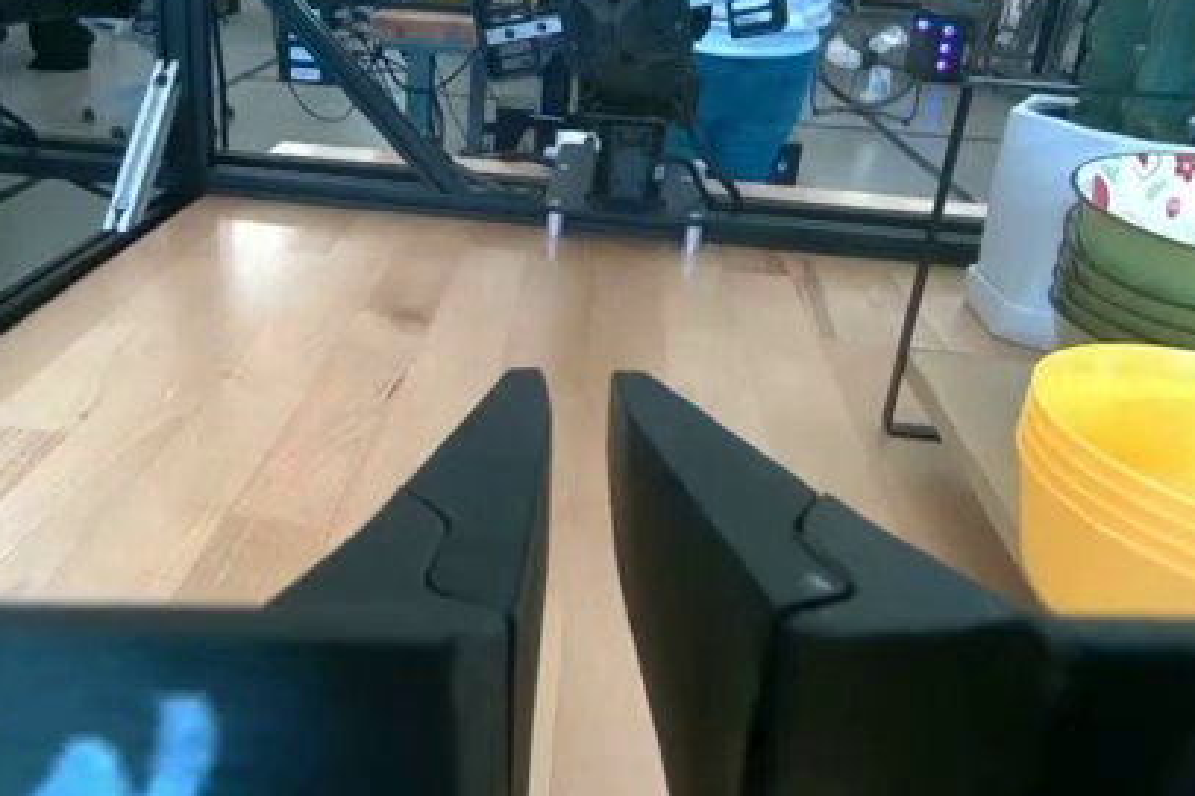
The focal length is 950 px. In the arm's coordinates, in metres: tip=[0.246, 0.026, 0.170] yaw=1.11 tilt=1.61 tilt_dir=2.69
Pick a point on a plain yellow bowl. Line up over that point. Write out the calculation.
Plain yellow bowl: pixel (1143, 415)
Going straight down, the gripper lands: below the picture
Error right in the picture ~ 0.209 m
Error up in the picture ~ 0.179 m
Picture right, in the arm's axes = (cos(yaw), sin(yaw)) = (cos(1.11), sin(1.11)) = (0.445, 0.896)
Picture up, in the arm's axes = (-sin(yaw), cos(yaw)) = (-0.896, 0.445)
Move = error right * picture right + error up * picture up = 0.209 * (0.445, 0.896) + 0.179 * (-0.896, 0.445) = (-0.067, 0.267) m
New position = tip + move = (0.246, 0.026) + (-0.067, 0.267) = (0.179, 0.293) m
Distance to move = sqrt((-0.067)**2 + 0.267**2) = 0.275 m
Already lined up (within 0.02 m)? 0.275 >= 0.02, so no
